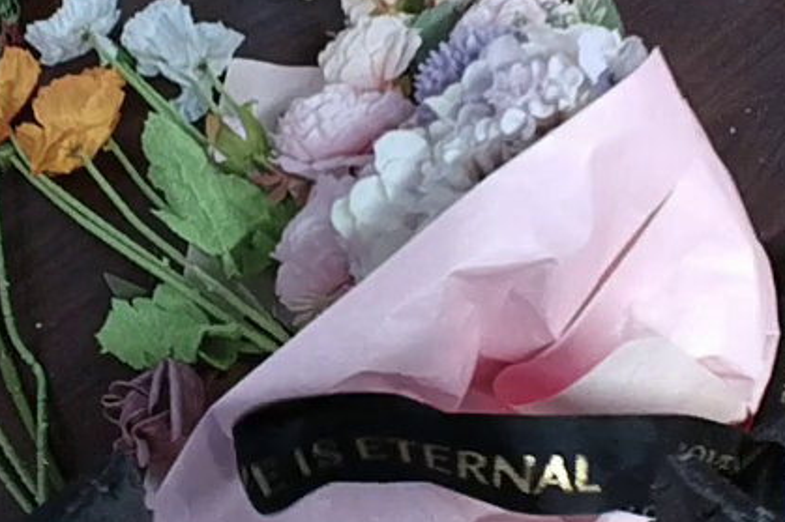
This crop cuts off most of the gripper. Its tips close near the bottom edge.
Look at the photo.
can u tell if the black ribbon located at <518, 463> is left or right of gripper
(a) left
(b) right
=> b
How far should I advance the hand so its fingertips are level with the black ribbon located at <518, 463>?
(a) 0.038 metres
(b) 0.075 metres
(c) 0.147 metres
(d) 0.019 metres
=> a
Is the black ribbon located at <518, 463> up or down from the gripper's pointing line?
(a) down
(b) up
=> a
